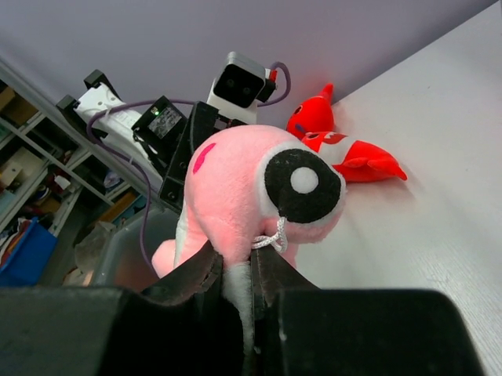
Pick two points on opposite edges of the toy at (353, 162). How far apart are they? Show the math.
True size ≈ 7.4 cm
Opposite edges: (347, 181), (360, 141)
Apparent size = √((360 - 347)² + (181 - 141)²) = 42 px
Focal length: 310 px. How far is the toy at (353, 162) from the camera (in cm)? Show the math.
Distance = focal length × true size / apparent size = 310 × 7.4 / 42 = 54.6 cm
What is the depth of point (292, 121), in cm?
66.6
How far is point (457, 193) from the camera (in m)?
0.444
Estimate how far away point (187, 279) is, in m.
0.082
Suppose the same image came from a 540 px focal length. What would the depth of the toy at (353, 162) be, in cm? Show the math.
Distance = focal length × true size / apparent size = 540 × 7.4 / 42 = 95.1 cm
